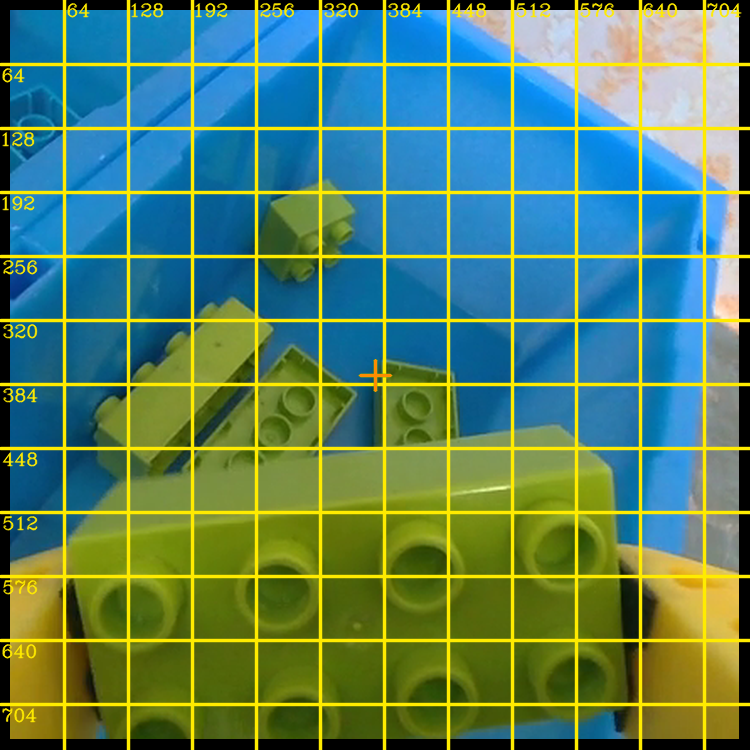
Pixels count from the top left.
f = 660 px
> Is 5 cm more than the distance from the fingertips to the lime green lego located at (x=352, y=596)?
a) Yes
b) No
a
